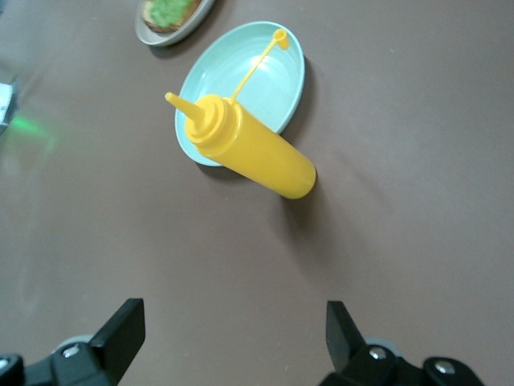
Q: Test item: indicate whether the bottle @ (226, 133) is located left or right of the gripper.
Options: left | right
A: left
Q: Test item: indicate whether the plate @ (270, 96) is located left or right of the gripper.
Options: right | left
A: right
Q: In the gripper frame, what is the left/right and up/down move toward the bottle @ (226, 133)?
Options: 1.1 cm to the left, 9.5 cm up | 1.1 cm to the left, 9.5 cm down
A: 1.1 cm to the left, 9.5 cm up
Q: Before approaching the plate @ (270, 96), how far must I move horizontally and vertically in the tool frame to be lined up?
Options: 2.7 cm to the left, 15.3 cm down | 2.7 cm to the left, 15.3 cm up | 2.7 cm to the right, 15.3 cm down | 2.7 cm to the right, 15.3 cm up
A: 2.7 cm to the right, 15.3 cm up
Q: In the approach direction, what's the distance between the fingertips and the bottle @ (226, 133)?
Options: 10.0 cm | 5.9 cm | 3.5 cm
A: 5.9 cm
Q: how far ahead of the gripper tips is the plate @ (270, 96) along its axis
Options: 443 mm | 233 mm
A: 233 mm
